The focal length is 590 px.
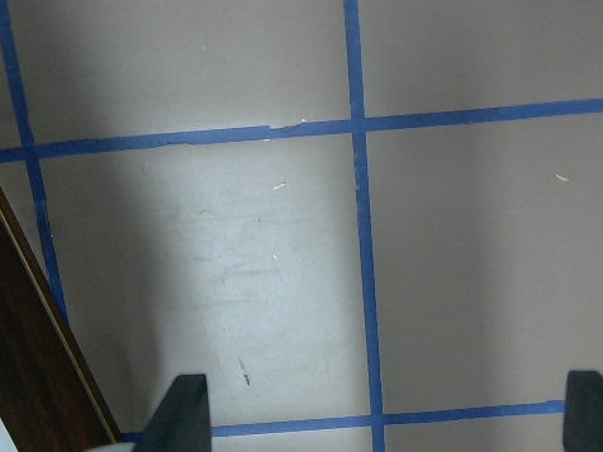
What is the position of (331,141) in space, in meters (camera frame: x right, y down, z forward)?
(0.021, -0.060, 0.424)

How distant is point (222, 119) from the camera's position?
0.426 meters

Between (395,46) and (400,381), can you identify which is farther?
(400,381)

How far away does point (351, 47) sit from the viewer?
40.9 cm

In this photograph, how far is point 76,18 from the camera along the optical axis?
41.7cm

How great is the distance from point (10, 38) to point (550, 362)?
460 mm

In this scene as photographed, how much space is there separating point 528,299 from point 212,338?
245 mm

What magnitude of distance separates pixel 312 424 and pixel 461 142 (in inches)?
9.88

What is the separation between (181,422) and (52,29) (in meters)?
0.374

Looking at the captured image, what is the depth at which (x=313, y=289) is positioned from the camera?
44.9 cm

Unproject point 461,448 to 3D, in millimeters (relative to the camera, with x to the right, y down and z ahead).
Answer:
(131, 182, 472)

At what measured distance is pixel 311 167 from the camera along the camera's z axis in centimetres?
42.9

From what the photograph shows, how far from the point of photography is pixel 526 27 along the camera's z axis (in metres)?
0.398

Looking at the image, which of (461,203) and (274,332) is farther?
(274,332)

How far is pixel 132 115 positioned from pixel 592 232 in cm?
34.4

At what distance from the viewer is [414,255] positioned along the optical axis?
438mm

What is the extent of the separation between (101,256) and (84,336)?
2.63 inches

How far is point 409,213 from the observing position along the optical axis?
1.416 feet

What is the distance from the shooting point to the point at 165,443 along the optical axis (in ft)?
0.367

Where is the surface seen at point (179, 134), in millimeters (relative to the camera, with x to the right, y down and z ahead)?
(-86, -65, 429)

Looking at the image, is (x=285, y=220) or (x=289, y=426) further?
(x=289, y=426)
